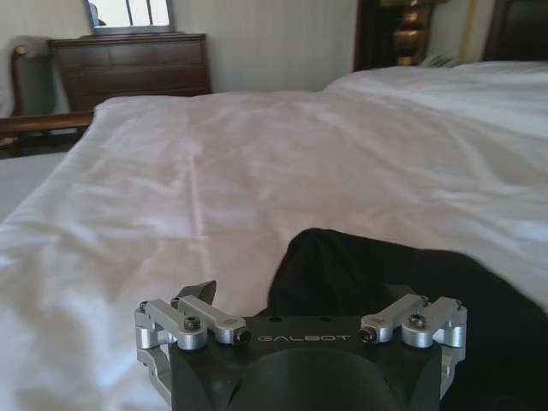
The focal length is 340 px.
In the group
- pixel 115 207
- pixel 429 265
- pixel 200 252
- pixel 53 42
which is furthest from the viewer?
pixel 53 42

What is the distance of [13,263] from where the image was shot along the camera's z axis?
39.3 cm

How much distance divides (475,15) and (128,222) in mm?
2463

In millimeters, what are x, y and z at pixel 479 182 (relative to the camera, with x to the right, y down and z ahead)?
(352, -47, 580)

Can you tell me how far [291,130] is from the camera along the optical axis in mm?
880

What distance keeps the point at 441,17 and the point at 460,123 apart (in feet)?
6.346

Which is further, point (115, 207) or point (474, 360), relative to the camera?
point (115, 207)

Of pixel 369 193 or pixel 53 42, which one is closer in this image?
pixel 369 193

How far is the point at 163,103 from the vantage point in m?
1.254

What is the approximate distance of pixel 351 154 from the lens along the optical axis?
27.91 inches

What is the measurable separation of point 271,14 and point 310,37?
452mm

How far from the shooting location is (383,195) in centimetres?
54.9

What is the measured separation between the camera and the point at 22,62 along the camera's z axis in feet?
7.577

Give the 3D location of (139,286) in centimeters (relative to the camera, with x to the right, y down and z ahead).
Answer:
(-13.8, 7.8, 34.3)

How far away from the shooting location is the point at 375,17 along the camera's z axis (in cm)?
331.1

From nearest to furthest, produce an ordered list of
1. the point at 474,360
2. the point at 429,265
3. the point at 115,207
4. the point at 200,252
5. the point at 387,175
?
1. the point at 474,360
2. the point at 429,265
3. the point at 200,252
4. the point at 115,207
5. the point at 387,175

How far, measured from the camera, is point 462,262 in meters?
0.343

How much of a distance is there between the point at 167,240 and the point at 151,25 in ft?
10.487

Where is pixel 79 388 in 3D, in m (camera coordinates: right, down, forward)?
(-0.149, 0.135, 0.254)

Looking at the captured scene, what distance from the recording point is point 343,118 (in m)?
0.948

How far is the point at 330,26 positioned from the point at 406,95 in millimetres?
2636

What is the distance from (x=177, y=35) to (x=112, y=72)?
1.943ft

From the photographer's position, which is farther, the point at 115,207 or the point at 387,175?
the point at 387,175
